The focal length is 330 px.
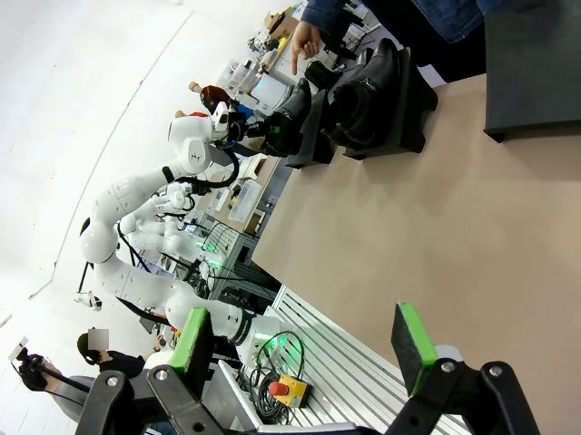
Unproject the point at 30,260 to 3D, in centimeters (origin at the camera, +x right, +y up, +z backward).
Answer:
(-312.7, -44.0, -304.6)

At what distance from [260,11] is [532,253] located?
14.759ft

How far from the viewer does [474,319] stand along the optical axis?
0.39m

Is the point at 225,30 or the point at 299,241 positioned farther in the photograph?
the point at 225,30

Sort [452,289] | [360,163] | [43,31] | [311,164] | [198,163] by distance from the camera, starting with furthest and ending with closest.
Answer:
[43,31] > [311,164] > [198,163] > [360,163] > [452,289]

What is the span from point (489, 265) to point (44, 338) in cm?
406.1

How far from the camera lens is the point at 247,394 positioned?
1052mm

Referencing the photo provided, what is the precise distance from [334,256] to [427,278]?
0.960 feet

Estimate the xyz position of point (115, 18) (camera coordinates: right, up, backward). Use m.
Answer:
(-2.135, 2.504, -3.036)

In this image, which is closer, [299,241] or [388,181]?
[388,181]

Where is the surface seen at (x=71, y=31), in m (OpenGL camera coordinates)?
(-2.662, 2.337, -2.836)

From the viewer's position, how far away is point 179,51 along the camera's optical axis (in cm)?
344.1

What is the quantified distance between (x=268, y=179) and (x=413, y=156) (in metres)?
1.58

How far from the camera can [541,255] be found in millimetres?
333

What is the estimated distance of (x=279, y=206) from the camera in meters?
1.24

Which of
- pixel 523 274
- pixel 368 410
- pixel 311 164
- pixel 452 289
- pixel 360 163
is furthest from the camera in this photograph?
pixel 311 164

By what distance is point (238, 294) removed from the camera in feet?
8.22

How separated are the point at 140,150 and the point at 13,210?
5.873ft

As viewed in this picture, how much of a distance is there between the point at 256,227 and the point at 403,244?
63.84 inches

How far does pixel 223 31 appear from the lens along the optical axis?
3.60 meters

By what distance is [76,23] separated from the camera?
2.84 metres

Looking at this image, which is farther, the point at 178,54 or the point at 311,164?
the point at 178,54

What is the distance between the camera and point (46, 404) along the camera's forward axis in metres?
2.30
